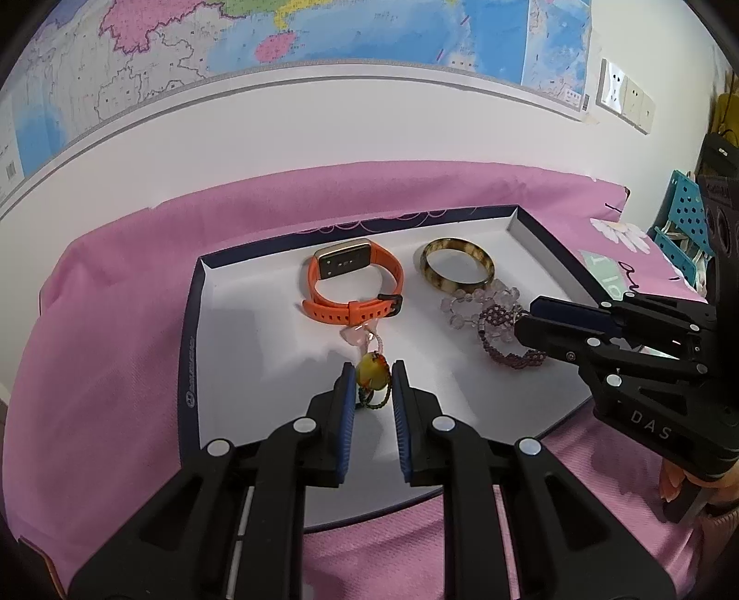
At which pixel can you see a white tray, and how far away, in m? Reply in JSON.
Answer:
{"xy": [259, 341], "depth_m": 0.173}

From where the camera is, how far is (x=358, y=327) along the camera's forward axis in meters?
0.177

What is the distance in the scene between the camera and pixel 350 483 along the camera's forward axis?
0.390ft

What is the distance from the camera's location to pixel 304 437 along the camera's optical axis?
0.074 metres

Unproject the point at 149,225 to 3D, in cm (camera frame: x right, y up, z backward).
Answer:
(-23.5, 7.6, -22.5)

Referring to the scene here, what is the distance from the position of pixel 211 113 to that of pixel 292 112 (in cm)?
8.0

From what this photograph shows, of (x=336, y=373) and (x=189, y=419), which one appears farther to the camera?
(x=336, y=373)

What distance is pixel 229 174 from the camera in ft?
0.804

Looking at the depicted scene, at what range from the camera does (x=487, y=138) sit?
291 millimetres

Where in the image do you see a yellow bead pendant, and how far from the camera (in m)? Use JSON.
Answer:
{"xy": [372, 373], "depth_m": 0.122}

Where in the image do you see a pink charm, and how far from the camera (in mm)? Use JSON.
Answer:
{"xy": [358, 333], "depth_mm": 176}

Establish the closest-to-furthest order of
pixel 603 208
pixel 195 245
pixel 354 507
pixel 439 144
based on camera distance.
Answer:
1. pixel 354 507
2. pixel 195 245
3. pixel 439 144
4. pixel 603 208

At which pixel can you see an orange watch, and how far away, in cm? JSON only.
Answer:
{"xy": [353, 286], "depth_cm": 20.8}

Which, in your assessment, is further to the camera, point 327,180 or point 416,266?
point 327,180

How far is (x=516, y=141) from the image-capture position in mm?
299

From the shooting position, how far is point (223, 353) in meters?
0.164

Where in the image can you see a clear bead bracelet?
[467, 306]

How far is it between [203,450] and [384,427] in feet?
0.325

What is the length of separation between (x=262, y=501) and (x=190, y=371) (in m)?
0.111

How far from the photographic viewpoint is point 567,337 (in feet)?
0.389

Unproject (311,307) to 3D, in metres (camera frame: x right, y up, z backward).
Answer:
(-0.038, -0.006, -0.177)

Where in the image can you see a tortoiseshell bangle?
(457, 273)
